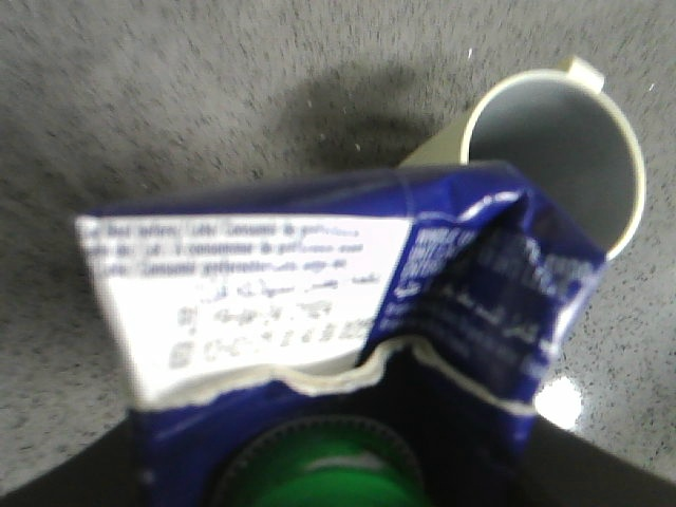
more distant of the surface at (372, 55) / the surface at (202, 467)	The surface at (372, 55).
distance between the surface at (1, 36) and the surface at (372, 55)	20 cm.
distance the surface at (202, 467) to the surface at (627, 183)	20 cm.
which farther the surface at (619, 176) or the surface at (20, 306)	The surface at (20, 306).
the surface at (20, 306) ↔ the surface at (619, 176) distance	27 cm.
the surface at (76, 310)/the surface at (627, 183) closer to camera	The surface at (627, 183).
the surface at (1, 36) camera range	26 cm.
